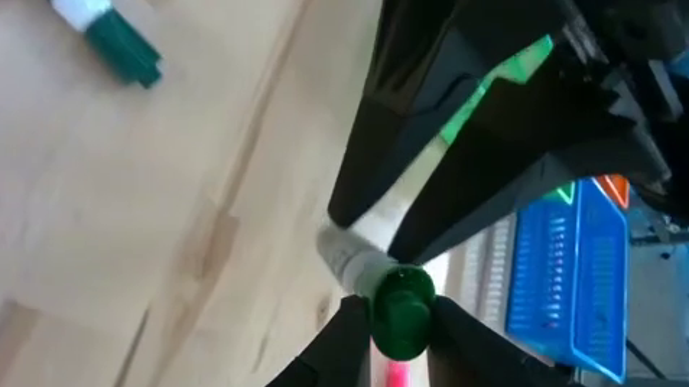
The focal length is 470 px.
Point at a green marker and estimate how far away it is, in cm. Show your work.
Position in the image: (93, 16)
Endpoints: (87, 40), (116, 13)
Span in the image = sqrt((116 - 87)**2 + (40 - 13)**2) = 40 px
True span ~ 1.4 cm
Depth = focal length * true span / span in the image = 470 * 1.4 / 40 = 16.4 cm
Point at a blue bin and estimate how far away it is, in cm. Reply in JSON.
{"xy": [568, 290], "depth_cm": 33.8}
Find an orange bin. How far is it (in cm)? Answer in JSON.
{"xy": [616, 189], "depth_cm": 43.2}
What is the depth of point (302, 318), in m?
0.233
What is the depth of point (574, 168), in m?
0.133
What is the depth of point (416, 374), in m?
0.290
